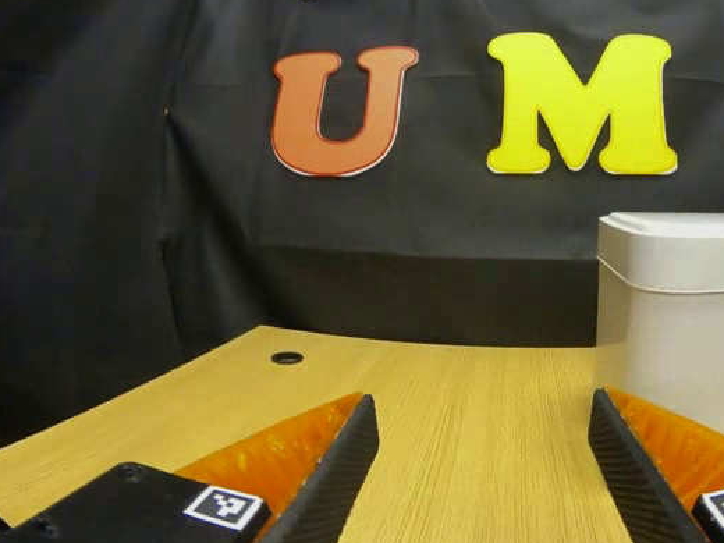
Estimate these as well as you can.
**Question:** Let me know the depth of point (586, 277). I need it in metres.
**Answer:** 0.640 m

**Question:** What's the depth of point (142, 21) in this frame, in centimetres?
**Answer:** 69.2 cm

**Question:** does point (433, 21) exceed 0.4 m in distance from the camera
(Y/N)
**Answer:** Y

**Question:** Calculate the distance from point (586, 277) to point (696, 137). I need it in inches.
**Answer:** 13.0 in

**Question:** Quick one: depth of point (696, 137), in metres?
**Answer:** 0.535 m

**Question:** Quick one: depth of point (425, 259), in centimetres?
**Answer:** 73.4 cm

